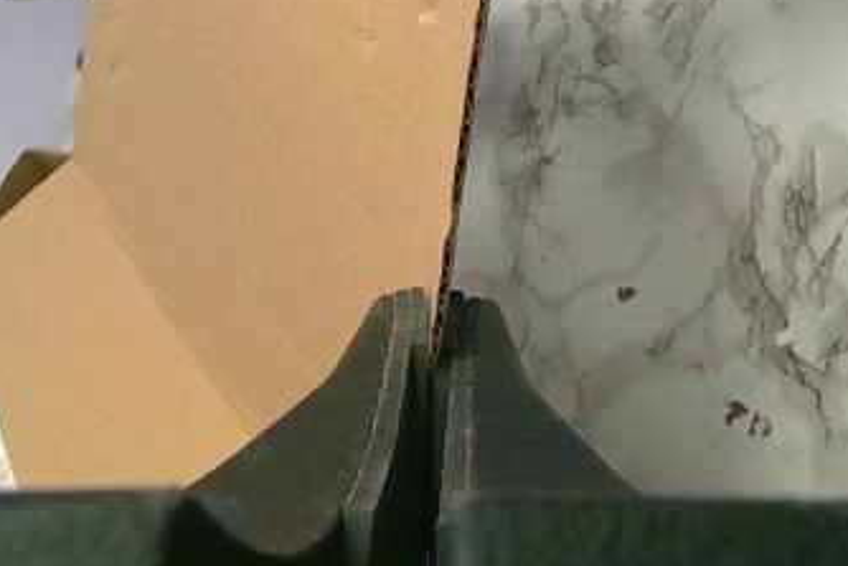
With respect to the fingers, the cardboard @ (166, 285) is located on the left.
Counting only the direction the gripper points, the cardboard @ (166, 285) is ahead of the jaw tips by 0.083 m.
